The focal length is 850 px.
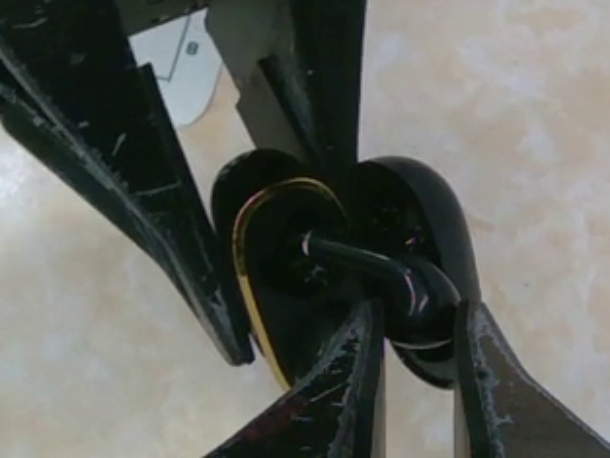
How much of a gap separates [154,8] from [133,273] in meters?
0.214

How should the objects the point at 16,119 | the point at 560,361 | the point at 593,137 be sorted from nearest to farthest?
the point at 16,119 → the point at 560,361 → the point at 593,137

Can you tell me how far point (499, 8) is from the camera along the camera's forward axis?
0.433m

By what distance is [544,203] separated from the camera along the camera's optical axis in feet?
1.326

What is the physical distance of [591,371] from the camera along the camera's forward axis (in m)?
0.383

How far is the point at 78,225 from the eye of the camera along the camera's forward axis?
391mm

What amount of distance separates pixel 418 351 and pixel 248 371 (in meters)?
0.240

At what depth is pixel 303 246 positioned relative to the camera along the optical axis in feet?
0.507

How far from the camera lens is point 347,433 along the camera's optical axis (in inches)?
3.55

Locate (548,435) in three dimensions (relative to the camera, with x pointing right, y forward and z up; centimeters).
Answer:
(2.5, 8.5, -2.1)

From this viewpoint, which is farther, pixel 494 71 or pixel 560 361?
pixel 494 71

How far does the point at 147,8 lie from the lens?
18.6cm

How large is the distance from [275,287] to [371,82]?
27.5 cm

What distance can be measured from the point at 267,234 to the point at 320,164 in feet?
0.074

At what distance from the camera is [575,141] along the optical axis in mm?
414

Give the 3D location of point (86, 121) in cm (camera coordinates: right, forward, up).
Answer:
(-3.5, 14.7, 1.8)

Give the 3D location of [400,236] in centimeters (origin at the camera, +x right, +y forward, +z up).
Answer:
(1.8, 15.5, -0.1)

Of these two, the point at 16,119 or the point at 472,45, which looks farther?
the point at 472,45

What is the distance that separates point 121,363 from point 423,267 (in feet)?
0.835

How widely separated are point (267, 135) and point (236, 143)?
0.705ft

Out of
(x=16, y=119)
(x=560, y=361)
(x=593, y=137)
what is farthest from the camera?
(x=593, y=137)

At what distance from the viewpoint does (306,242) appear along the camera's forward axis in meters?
0.154
